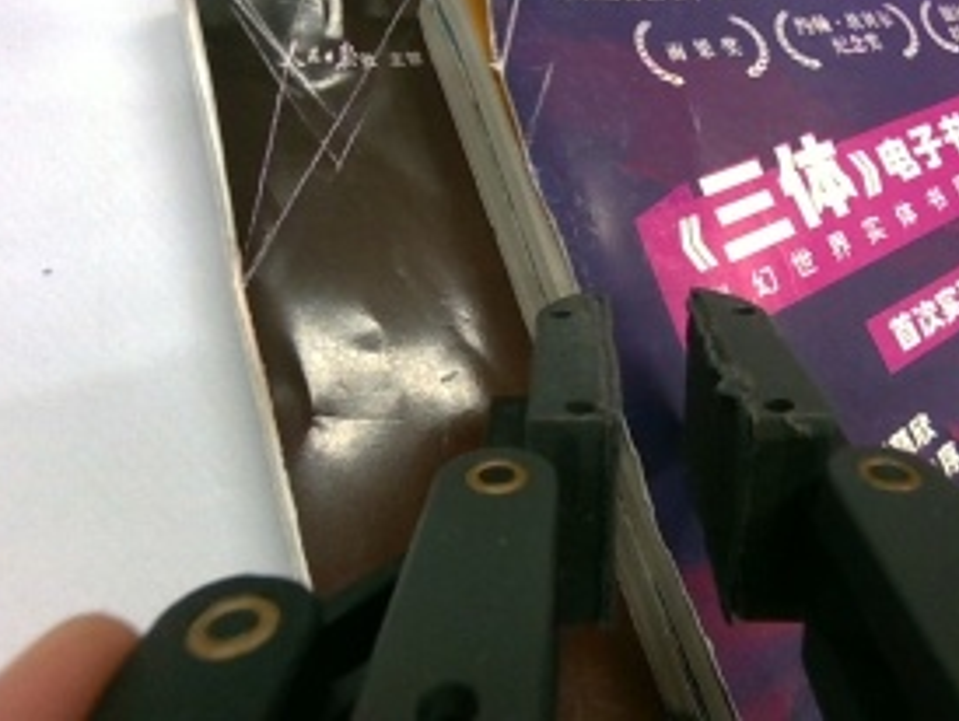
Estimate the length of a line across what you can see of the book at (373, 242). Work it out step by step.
Physical size ≈ 4.1 cm
Endpoints: (233, 274), (485, 217)
Size in the image = √((485 - 233)² + (274 - 217)²) = 258 px
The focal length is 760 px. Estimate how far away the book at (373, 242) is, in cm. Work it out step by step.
Distance from the camera = focal length · physical size / size in the image = 760 · 4.1 / 258 = 12.1 cm
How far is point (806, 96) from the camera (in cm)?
14.9
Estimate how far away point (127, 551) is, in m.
0.101
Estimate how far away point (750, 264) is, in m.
0.118
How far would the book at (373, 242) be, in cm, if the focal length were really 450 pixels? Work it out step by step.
Distance from the camera = focal length · physical size / size in the image = 450 · 4.1 / 258 = 7.2 cm
